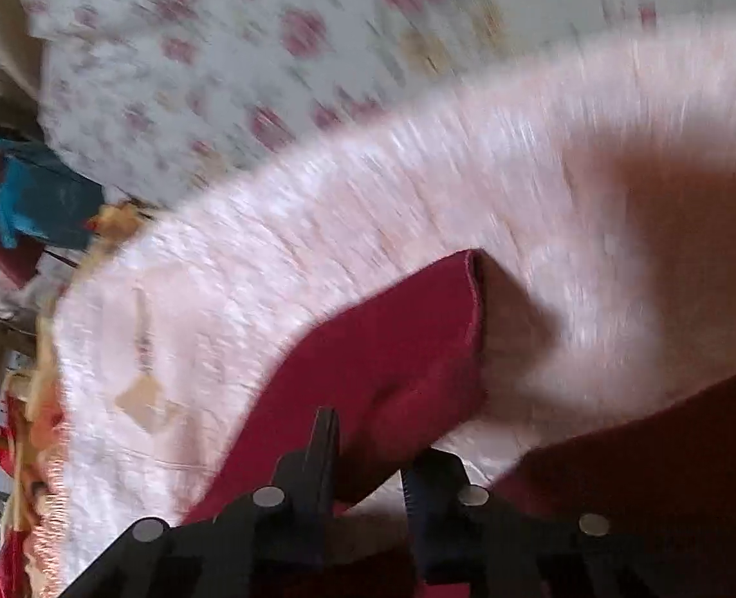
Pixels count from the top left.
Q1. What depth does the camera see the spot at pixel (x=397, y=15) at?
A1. About 0.129 m.

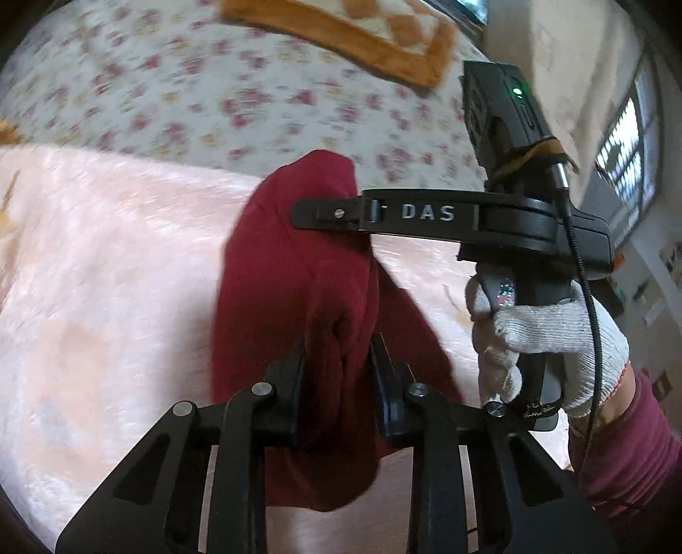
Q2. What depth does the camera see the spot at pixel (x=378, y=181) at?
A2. About 0.416 m.

